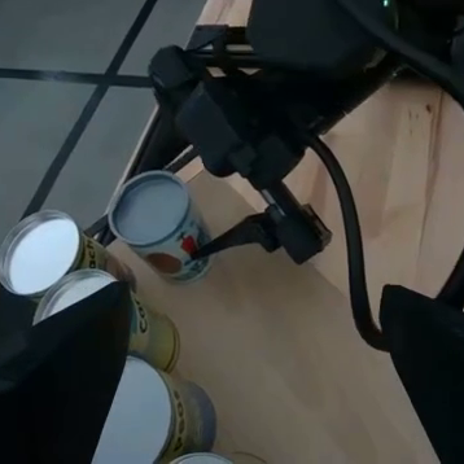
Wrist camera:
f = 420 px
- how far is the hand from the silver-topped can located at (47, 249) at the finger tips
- Roughly 23.5 cm.
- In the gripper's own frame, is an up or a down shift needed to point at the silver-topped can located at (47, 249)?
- Down.
